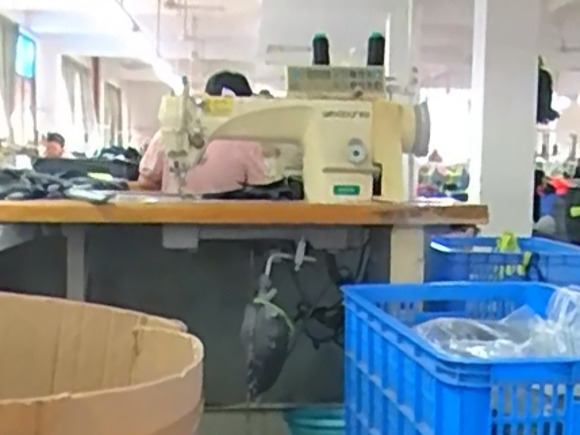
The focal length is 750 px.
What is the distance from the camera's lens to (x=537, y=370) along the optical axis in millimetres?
852

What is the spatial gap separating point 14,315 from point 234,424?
0.812 metres

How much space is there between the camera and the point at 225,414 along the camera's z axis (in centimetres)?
177.1

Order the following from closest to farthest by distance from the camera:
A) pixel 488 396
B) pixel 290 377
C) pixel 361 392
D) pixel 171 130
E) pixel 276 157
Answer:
pixel 488 396
pixel 361 392
pixel 171 130
pixel 290 377
pixel 276 157

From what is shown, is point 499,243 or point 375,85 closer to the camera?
point 375,85

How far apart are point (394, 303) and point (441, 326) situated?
250 millimetres

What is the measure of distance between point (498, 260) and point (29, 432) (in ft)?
4.902

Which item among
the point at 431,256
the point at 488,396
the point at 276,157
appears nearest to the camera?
the point at 488,396

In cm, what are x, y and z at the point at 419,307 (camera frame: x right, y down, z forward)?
(24.7, 17.1, 143.2)

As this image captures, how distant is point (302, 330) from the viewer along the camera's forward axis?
181.8 cm

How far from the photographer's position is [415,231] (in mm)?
1432

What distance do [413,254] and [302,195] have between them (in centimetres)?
26.0

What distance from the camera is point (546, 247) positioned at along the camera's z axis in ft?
6.374

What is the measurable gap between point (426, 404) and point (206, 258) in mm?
878

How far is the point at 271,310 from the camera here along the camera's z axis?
4.766ft

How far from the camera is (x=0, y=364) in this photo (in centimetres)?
107.2

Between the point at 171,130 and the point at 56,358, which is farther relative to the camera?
the point at 171,130

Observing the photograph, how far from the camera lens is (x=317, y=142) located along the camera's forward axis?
1.494 metres

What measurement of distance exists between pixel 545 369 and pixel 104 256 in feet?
3.782

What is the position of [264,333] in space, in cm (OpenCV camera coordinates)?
(-4.9, 22.0, 144.0)

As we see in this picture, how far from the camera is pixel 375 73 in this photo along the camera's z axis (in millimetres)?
1598

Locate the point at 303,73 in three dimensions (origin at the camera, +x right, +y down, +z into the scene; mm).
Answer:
(29, -310, 1624)

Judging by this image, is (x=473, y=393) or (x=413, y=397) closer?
(x=473, y=393)
